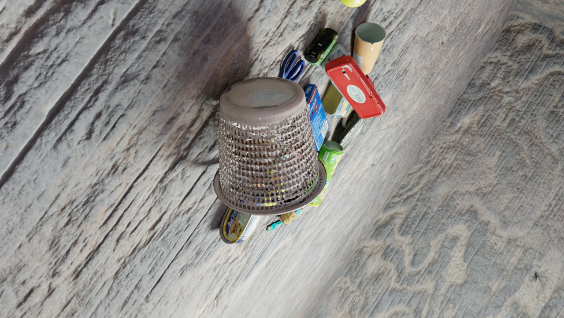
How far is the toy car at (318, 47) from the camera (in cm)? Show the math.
Opposite edges: (333, 29), (308, 63)
Actual size parallel to the image plane ≈ 9.2 cm
Size in the image = √((333 − 308)² + (63 − 29)²) = 42 px
Focal length ≈ 400 px
Depth = focal length × actual size / size in the image = 400 × 9.2 / 42 = 87.6 cm
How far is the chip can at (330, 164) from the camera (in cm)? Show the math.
Opposite edges: (336, 142), (308, 205)
Actual size parallel to the image plane ≈ 22.1 cm
Size in the image = √((336 − 308)² + (205 − 142)²) = 69 px
Depth = focal length × actual size / size in the image = 400 × 22.1 / 69 = 128.1 cm
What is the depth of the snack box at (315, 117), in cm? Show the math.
Opposite edges: (307, 85), (320, 148)
Actual size parallel to the image plane ≈ 16.2 cm
Size in the image = √((320 − 307)² + (148 − 85)²) = 64 px
Depth = focal length × actual size / size in the image = 400 × 16.2 / 64 = 101.2 cm
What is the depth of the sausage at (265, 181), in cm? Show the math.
Opposite edges: (252, 182), (283, 182)
Actual size parallel to the image plane ≈ 7.9 cm
Size in the image = 283 − 252 = 31 px
Depth = focal length × actual size / size in the image = 400 × 7.9 / 31 = 101.9 cm
